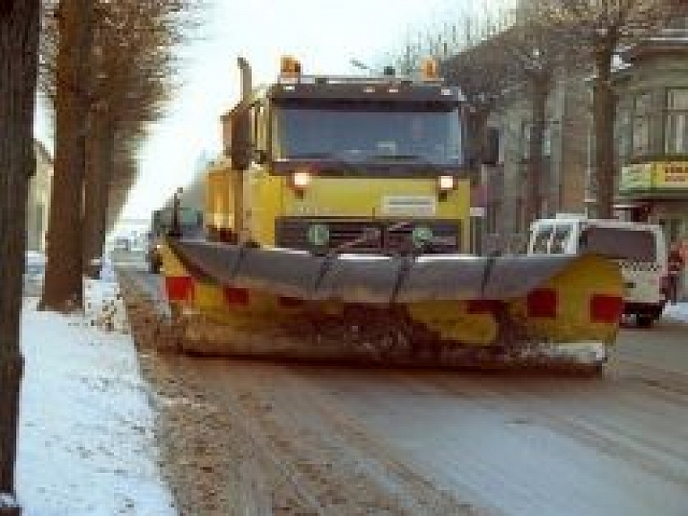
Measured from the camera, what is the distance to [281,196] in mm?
14562

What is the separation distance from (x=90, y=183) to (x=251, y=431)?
20.9m

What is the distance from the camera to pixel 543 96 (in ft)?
148

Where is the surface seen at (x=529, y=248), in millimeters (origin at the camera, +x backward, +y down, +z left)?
(-26923, -186, -3492)

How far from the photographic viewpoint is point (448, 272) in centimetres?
1317

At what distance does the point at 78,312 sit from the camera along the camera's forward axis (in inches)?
688

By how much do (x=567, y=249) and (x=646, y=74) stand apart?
59.7 feet

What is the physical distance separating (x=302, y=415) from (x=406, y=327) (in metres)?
3.44

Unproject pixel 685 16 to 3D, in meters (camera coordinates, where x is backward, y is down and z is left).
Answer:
(-33.75, -5.69, -8.06)

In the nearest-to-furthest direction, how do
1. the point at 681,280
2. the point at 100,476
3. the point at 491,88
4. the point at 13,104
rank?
1. the point at 13,104
2. the point at 100,476
3. the point at 681,280
4. the point at 491,88

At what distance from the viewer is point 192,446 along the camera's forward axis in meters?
8.61

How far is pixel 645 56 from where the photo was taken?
40.7m

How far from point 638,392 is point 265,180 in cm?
439

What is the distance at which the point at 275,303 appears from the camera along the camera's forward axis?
13.8 meters

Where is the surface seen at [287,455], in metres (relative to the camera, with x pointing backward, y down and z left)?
(-8.62, 1.19, 0.34)

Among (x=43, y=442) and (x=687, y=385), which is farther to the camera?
(x=687, y=385)

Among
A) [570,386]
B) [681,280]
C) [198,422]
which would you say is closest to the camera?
[198,422]

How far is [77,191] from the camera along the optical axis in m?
18.2

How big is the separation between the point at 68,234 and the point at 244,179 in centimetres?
320

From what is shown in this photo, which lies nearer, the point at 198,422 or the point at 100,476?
the point at 100,476

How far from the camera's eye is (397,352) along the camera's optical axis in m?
13.9

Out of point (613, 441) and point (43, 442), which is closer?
point (43, 442)

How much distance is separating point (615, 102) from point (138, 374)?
99.4ft
